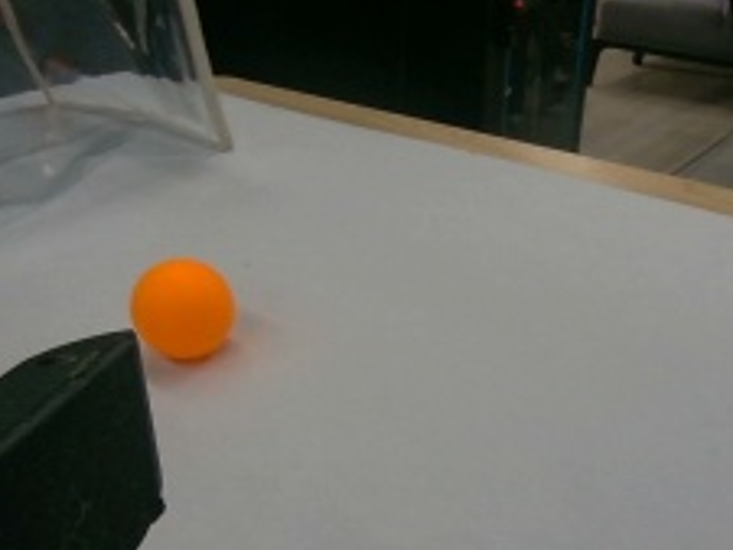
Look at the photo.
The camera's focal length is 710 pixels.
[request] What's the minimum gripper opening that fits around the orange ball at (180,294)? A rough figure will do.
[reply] 4 cm
